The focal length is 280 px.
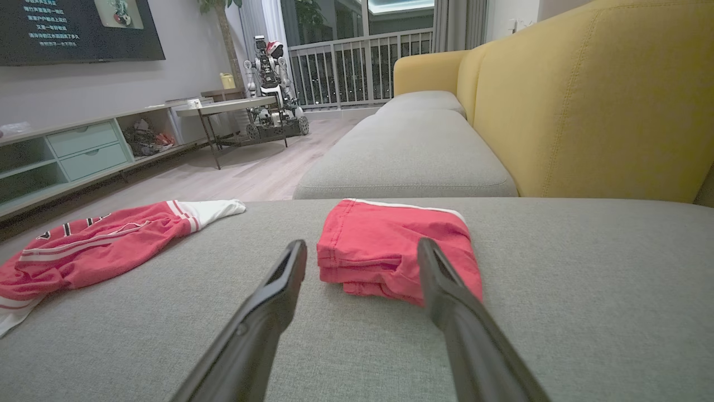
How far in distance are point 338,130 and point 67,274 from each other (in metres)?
3.092

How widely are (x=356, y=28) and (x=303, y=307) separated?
425.1 cm

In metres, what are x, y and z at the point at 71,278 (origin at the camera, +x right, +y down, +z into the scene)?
(-0.353, 0.068, 0.325)

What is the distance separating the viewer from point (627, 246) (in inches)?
11.81

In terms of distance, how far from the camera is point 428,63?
2.558 m

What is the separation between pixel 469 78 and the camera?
165.4cm

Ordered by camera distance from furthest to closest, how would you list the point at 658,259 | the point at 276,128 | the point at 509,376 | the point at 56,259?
the point at 276,128 > the point at 56,259 > the point at 658,259 > the point at 509,376

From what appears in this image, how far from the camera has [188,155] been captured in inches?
108.74

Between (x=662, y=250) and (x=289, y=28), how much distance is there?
4620 millimetres

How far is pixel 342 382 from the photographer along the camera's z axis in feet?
0.672

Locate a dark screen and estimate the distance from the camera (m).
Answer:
(78, 28), 1.800 m

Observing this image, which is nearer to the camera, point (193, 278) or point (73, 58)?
point (193, 278)

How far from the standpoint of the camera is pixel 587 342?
0.207 metres

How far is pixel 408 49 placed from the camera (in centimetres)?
348.5

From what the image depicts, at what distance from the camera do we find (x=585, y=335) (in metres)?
0.211

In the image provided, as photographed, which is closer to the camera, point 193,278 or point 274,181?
point 193,278

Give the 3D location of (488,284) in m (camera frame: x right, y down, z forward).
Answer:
(0.128, 0.059, 0.267)

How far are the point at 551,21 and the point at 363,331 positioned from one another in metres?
0.819
